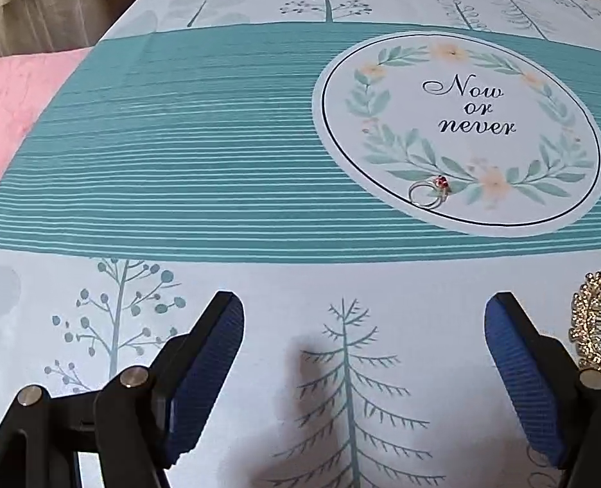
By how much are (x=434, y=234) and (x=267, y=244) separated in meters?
0.079

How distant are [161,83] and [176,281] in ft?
0.537

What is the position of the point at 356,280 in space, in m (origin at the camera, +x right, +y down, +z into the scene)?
(0.024, 0.016, 0.170)

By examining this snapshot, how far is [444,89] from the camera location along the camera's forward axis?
23.9 cm

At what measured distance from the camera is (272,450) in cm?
13.5

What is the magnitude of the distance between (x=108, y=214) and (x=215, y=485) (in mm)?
145

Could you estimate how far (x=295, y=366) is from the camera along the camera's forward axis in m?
0.153

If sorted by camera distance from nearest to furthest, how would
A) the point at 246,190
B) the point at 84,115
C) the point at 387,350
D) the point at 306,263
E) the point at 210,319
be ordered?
the point at 210,319, the point at 387,350, the point at 306,263, the point at 246,190, the point at 84,115

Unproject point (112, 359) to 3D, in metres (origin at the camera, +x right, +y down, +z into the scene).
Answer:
(-0.084, 0.052, 0.157)

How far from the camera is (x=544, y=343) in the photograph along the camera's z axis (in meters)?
0.081

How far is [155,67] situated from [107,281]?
182 millimetres

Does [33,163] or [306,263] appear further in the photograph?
[33,163]

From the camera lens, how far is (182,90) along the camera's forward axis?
25.4cm

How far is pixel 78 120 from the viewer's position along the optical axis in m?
0.247

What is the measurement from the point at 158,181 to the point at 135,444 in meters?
0.170

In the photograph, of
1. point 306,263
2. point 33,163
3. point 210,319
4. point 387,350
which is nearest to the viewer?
point 210,319

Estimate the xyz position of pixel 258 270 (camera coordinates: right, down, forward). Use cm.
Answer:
(-1.9, 1.2, 17.6)

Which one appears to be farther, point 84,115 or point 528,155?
point 84,115

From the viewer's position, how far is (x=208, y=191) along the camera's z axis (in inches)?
7.99

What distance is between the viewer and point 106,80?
0.894 ft

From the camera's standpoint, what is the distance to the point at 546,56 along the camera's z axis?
0.265 m

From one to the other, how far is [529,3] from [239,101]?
354 millimetres
